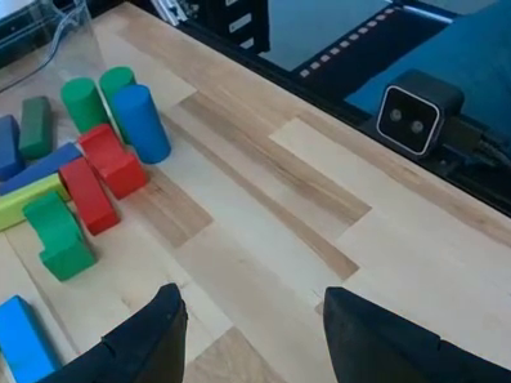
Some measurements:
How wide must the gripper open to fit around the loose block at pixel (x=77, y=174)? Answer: approx. 25 mm
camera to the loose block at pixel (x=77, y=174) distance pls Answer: approx. 347 mm
